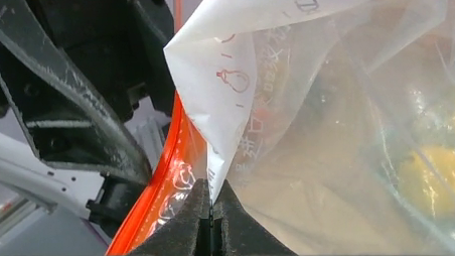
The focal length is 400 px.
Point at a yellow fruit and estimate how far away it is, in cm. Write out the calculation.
Position in the image: (433, 193)
Edges: (435, 146), (435, 217)
Size in the image = 217 − 146 = 71 px
Actual size ≈ 7.4 cm
Depth = focal length × actual size / size in the image = 400 × 7.4 / 71 = 41.7 cm
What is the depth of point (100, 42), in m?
0.216
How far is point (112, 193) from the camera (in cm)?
53.6
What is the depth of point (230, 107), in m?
0.147
